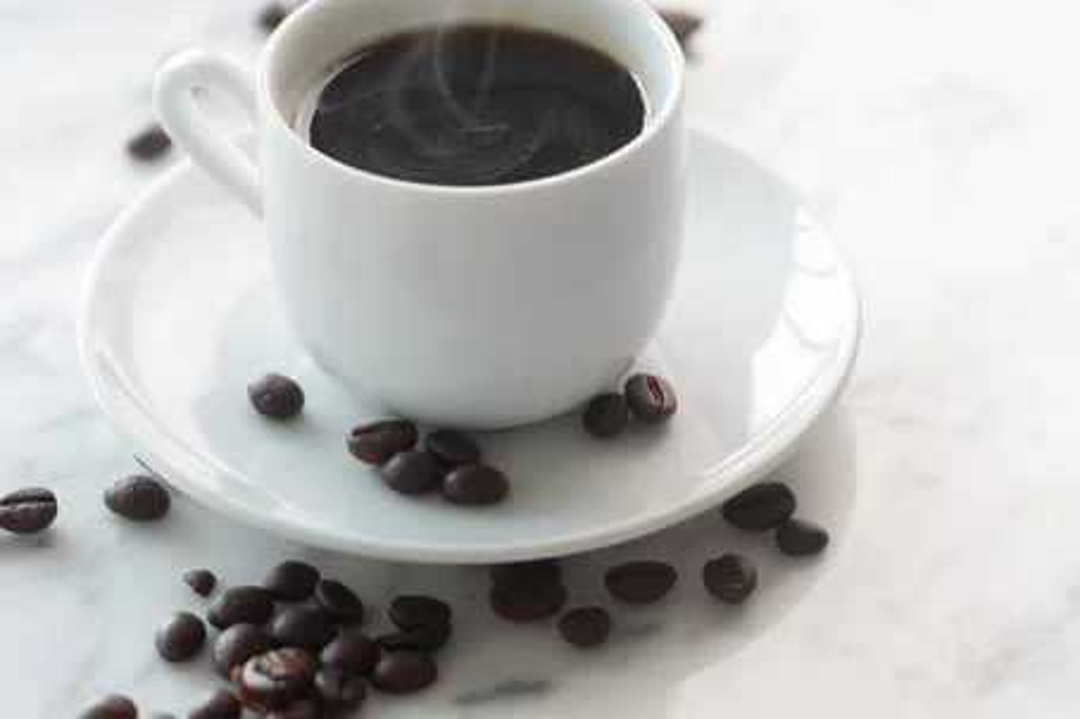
Judging true size, the larger of the pile of coffee beans at (429, 463) and the white saucer at (564, 477) is the white saucer.
At its longest, the black coffee at (474, 105) measures roughly five centimetres.
The estimated depth of the white ceramic cup at (446, 246) from the camera is forty-three centimetres.
